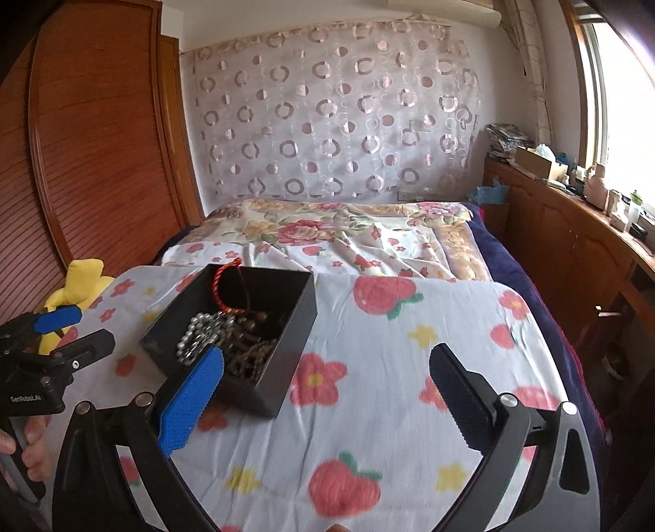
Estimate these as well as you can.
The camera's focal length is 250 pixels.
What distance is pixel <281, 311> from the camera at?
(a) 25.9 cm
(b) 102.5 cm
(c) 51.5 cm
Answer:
a
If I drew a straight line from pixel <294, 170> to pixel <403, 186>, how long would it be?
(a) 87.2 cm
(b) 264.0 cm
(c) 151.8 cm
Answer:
a
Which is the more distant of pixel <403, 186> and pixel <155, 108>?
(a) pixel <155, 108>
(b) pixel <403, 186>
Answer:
b
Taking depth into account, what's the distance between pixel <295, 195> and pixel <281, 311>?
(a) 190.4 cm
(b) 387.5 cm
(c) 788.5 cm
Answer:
a
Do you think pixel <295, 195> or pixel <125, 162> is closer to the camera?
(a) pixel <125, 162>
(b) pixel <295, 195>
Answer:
a
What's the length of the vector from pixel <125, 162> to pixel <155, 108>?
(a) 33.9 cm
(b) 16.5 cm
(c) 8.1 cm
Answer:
a
